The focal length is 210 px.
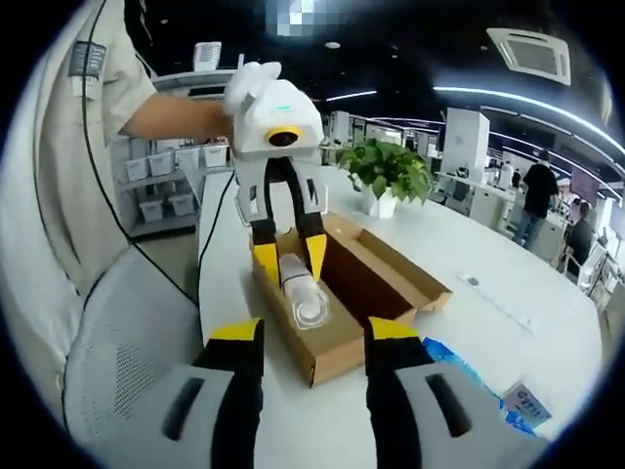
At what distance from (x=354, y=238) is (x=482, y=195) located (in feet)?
9.51

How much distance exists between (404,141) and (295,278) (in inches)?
246.81

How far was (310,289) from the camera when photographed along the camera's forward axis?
0.518 ft

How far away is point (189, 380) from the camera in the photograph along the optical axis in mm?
46

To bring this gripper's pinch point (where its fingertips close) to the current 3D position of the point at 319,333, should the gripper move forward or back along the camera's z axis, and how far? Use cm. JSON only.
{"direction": "forward", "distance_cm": 7.2}

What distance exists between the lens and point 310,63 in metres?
3.21

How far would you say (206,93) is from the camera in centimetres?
232.0

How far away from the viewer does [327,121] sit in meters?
5.65

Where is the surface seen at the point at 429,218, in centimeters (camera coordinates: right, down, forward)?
(51.2, -5.4, 81.1)

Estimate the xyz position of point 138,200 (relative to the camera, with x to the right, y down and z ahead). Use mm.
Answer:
(-2323, -394, 1967)

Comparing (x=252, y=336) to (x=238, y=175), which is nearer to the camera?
(x=252, y=336)

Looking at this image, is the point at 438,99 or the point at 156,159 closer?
the point at 156,159

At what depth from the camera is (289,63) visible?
3.24 m

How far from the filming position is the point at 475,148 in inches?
140.70

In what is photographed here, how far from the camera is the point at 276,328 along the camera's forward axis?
30.3 centimetres

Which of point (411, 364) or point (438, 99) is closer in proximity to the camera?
point (411, 364)

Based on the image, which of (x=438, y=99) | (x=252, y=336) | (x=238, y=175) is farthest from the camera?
(x=438, y=99)

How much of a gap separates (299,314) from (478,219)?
324.0cm

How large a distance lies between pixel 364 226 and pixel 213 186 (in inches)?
37.05

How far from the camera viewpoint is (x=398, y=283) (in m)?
0.39

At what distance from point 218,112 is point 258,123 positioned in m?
0.16

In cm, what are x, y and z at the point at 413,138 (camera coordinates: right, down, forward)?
(287.7, -266.0, 500.9)

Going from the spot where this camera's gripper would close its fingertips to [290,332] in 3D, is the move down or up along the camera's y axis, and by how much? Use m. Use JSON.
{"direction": "down", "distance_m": 0.074}

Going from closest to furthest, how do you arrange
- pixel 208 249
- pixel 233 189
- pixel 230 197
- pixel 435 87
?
pixel 208 249
pixel 230 197
pixel 233 189
pixel 435 87

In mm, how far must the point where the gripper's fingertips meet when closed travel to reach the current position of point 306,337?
90

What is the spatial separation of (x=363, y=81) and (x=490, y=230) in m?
4.64

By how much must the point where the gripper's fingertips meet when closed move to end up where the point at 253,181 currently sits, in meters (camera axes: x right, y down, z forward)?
(-0.067, -0.101, 0.055)
